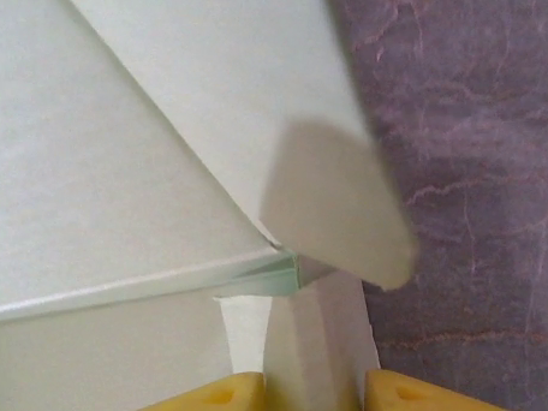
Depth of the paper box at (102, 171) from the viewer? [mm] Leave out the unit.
133
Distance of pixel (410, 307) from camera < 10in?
yes
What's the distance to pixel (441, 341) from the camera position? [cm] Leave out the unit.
11.1
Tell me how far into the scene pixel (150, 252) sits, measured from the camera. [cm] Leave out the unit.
12.9
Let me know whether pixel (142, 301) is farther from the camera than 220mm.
no
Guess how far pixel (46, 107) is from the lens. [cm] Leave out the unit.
13.8
